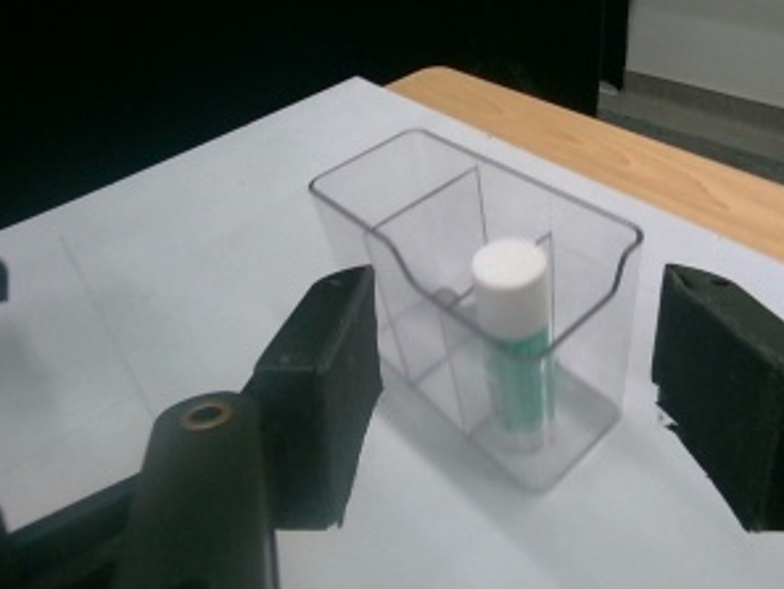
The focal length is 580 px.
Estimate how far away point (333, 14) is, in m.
1.071
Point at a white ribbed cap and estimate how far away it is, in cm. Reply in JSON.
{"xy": [508, 262], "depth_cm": 19.1}
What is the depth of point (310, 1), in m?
1.023
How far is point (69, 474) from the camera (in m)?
0.267
